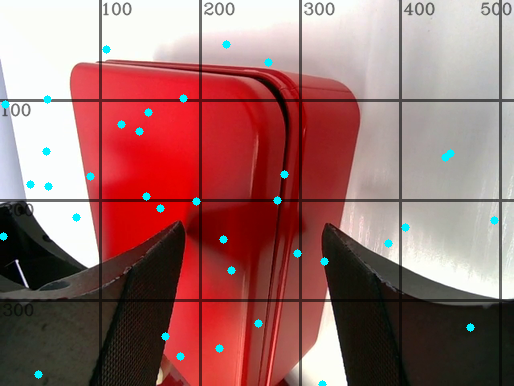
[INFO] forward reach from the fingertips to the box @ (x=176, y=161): 0.021 metres
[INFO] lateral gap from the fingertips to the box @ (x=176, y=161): left by 0.034 metres
